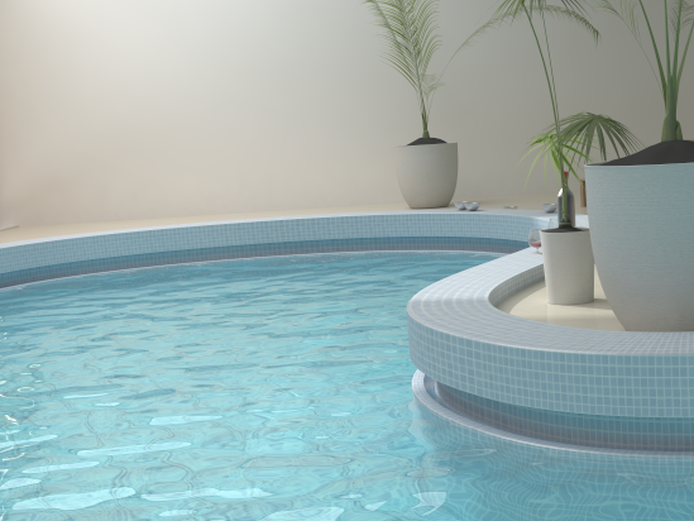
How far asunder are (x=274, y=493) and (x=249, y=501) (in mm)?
90

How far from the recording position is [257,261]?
10016 millimetres

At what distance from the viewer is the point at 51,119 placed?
41.7ft

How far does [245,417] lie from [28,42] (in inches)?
365

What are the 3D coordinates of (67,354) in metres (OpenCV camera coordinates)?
(-1.48, 0.50, 6.12)

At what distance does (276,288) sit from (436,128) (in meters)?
4.80

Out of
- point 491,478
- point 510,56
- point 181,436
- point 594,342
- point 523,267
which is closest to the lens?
point 491,478

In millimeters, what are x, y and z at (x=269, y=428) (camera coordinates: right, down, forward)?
(-288, 630, 4241)

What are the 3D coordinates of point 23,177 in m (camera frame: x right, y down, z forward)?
(-3.58, -0.92, 12.81)

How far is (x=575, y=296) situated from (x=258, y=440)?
1648 millimetres

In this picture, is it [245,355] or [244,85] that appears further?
[244,85]

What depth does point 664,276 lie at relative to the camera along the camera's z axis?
3859 mm

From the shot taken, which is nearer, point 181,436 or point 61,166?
point 181,436

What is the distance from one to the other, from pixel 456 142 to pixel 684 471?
8348 mm

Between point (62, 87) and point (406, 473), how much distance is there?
10033mm

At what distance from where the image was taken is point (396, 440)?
392cm

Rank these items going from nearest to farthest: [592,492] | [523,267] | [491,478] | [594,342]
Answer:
[592,492] → [491,478] → [594,342] → [523,267]

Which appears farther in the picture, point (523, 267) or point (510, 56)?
point (510, 56)

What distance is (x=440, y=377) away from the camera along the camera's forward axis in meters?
4.17

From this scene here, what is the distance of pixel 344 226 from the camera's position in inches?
398

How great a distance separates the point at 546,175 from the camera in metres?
12.3

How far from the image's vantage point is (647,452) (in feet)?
11.5

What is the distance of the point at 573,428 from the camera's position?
12.2ft
